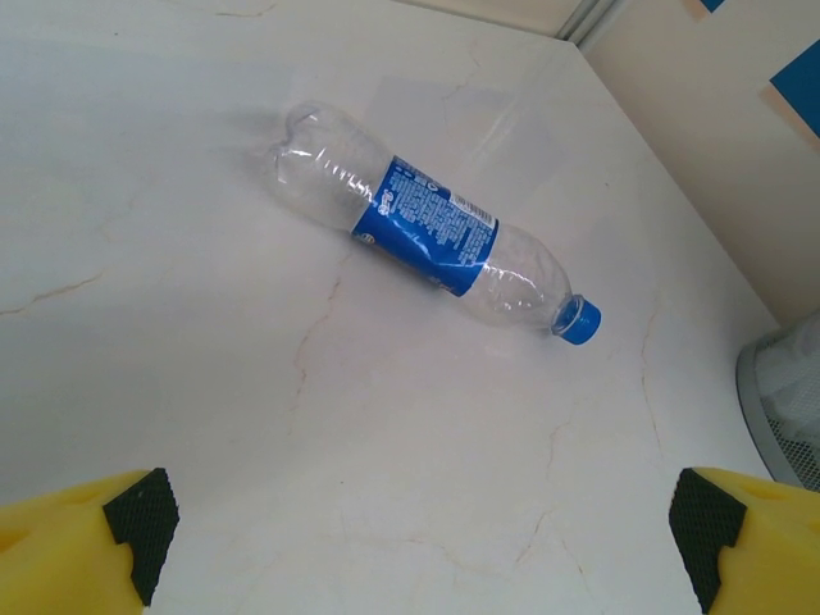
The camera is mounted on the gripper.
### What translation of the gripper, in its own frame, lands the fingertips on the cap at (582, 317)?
It's 0.108m right, 0.076m down and 0.223m forward in the gripper's frame.

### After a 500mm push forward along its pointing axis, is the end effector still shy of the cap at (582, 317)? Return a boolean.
False

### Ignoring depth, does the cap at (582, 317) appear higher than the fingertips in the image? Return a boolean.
True.

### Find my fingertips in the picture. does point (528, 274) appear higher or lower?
In the picture, point (528, 274) appears higher than the fingertips.

